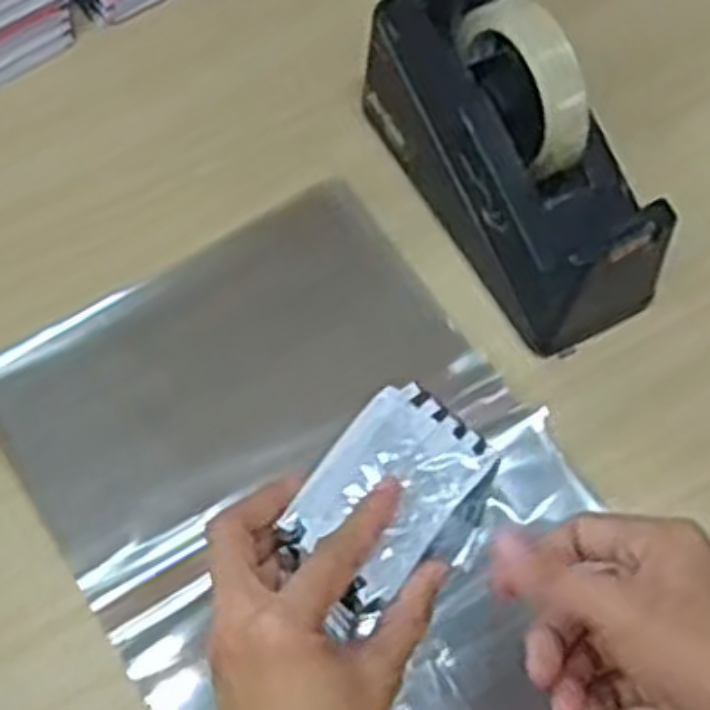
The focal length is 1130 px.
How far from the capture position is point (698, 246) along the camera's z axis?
0.780m

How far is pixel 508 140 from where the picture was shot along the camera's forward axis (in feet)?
2.060

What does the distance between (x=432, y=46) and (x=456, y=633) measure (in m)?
0.318

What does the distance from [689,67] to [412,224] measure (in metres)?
0.246

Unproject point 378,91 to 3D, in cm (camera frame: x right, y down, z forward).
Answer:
(1.2, -15.7, 69.8)

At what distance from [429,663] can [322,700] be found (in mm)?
176

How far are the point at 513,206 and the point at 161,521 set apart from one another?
255 millimetres

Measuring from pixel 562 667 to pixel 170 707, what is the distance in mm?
212

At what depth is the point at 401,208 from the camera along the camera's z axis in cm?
71.1

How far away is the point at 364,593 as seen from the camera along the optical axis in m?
0.453

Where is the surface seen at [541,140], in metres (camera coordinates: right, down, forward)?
(0.095, -0.111, 0.622)

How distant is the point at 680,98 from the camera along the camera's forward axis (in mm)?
805

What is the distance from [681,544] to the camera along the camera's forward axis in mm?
422

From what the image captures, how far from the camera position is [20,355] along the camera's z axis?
0.637 m

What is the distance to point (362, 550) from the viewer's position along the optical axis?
448 millimetres

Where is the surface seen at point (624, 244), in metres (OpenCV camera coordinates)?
(0.133, -0.054, 0.597)

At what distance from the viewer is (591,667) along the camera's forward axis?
17.32 inches
